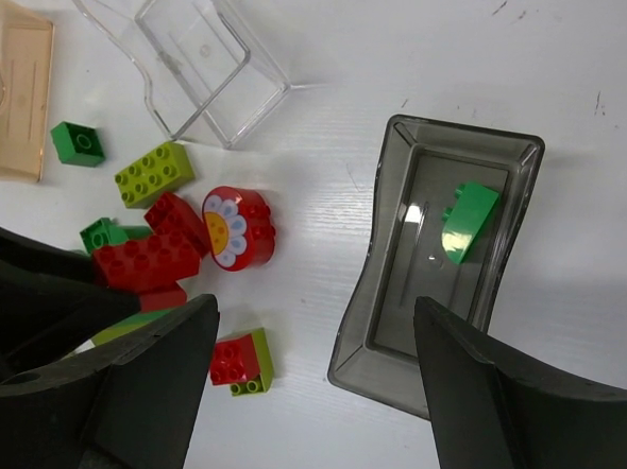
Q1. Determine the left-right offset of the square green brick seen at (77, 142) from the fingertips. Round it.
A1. left 21 cm

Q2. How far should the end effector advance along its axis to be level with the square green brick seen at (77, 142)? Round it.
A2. 22 cm

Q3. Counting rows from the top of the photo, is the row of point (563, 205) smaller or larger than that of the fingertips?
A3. smaller

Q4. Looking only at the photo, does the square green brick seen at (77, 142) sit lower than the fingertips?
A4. no

